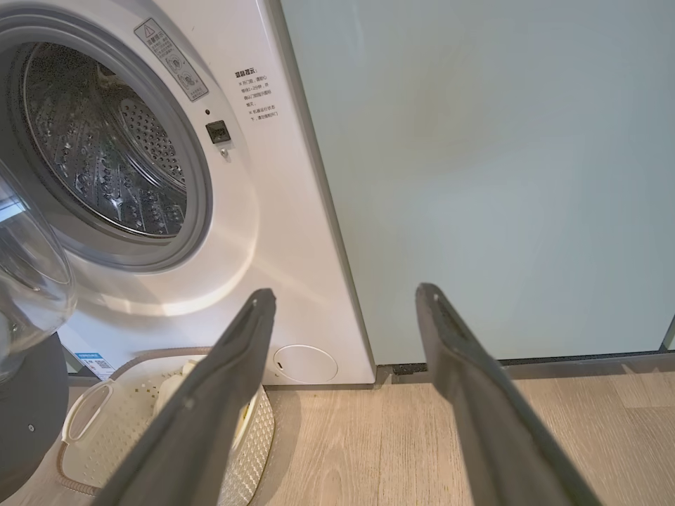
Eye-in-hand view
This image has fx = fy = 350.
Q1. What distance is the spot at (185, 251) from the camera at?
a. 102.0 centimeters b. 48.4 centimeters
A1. b.

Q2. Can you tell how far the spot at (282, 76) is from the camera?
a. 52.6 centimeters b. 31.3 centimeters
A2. b.

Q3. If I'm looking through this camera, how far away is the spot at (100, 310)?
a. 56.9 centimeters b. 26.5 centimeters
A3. a.

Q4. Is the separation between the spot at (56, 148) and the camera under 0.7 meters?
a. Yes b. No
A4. a.

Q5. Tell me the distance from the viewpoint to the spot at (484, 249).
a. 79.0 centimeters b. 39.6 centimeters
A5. b.

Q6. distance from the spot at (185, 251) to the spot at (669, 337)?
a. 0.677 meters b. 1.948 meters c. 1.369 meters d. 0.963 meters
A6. a.

